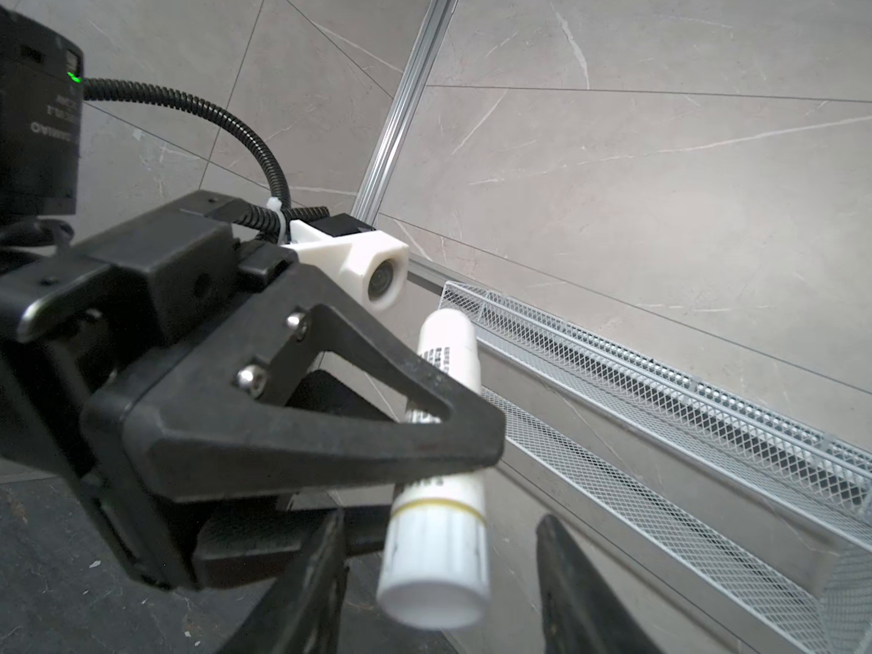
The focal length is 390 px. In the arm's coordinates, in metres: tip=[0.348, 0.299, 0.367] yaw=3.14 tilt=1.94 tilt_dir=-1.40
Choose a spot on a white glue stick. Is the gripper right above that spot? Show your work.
White glue stick: at (433, 580)
Where the gripper would land: (437, 530)
Error right in the picture ≈ 0.000 m
Error up in the picture ≈ -0.014 m
Picture right, in the arm's axes = (cos(yaw), sin(yaw)) = (cos(3.14), sin(3.14)) = (-1.000, 0.002)
Picture up, in the arm's axes = (-sin(yaw), cos(yaw)) = (-0.002, -1.000)
Move = error right × picture right + error up × picture up = 0.000 × (-1.000, 0.002) + (-0.014) × (-0.002, -1.000) = (0.000, 0.014) m
New position = tip + move = (0.348, 0.299) + (0.000, 0.014) = (0.348, 0.313) m
Length of the move = √(0.000² + 0.014²) = 0.014 m
Lined up (within 0.02 m)? 0.014 < 0.02, so yes
